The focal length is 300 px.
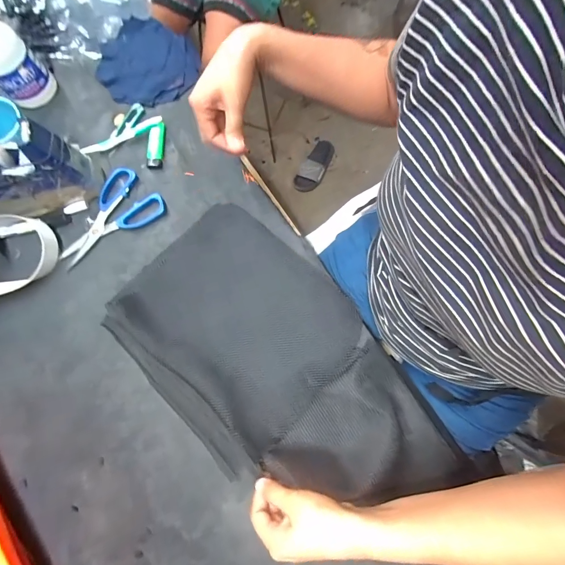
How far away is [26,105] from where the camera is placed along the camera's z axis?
0.519 meters

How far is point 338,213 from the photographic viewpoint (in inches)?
26.02

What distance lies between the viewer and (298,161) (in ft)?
4.575

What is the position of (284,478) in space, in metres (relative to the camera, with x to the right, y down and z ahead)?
(0.002, 0.225, 0.347)

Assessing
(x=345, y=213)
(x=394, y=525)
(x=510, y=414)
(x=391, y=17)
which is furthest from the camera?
(x=391, y=17)

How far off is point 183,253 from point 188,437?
0.824ft

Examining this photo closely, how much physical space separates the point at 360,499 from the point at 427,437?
11.2cm

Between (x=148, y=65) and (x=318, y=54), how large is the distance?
13.54 inches

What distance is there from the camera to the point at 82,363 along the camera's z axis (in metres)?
0.419

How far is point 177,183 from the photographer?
1.591ft

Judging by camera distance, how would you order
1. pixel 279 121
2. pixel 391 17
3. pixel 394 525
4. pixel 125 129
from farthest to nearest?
pixel 391 17, pixel 279 121, pixel 125 129, pixel 394 525

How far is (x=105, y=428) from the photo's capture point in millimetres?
403

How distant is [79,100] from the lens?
52.7cm

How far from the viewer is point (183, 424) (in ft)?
1.293

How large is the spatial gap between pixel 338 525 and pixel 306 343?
0.640ft

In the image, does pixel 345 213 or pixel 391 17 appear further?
pixel 391 17

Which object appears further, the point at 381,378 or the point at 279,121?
the point at 279,121

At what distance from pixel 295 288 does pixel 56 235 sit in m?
0.376

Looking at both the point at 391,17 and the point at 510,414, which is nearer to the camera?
the point at 510,414

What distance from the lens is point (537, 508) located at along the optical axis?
0.826 ft

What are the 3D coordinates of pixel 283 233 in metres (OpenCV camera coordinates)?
(0.002, -0.072, 0.449)

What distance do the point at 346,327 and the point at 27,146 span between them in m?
0.463

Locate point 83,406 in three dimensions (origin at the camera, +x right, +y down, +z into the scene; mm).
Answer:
(-270, 168, 410)
